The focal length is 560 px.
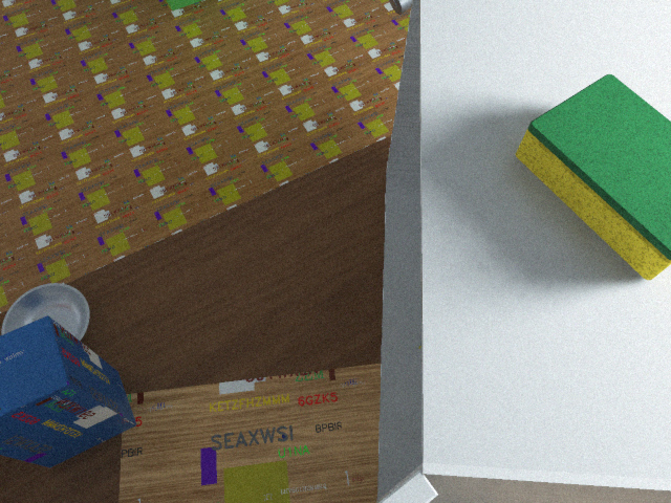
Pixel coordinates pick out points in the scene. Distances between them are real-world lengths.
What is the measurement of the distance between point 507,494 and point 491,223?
165 millimetres

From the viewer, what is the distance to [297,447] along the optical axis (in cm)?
57.8

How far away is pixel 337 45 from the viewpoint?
200.0cm

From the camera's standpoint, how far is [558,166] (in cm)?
33.5

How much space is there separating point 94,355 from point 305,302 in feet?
0.753

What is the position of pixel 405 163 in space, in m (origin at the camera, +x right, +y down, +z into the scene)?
(0.087, -0.109, 0.703)

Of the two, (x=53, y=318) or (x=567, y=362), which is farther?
(x=53, y=318)

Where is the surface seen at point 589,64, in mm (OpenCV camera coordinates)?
(182, -134, 404)

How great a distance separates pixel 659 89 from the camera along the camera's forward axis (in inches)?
15.50

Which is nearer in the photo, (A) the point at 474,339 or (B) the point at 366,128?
(A) the point at 474,339

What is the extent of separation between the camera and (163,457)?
1.879ft

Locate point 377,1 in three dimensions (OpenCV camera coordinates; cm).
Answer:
(15.9, -93.5, 210.6)

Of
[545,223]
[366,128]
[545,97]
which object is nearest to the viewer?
[545,223]

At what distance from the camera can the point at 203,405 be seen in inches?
23.51

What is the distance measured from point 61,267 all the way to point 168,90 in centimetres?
69.5

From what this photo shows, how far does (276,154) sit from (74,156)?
631 millimetres

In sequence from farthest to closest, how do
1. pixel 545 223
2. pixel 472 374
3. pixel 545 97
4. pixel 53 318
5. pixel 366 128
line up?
pixel 366 128 > pixel 53 318 > pixel 545 97 > pixel 545 223 > pixel 472 374

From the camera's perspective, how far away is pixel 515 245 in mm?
336

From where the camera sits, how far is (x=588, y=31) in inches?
16.50

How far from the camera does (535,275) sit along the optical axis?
1.074ft

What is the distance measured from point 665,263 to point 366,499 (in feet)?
1.235

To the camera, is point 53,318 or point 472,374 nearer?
point 472,374

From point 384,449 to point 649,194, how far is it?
0.370 meters
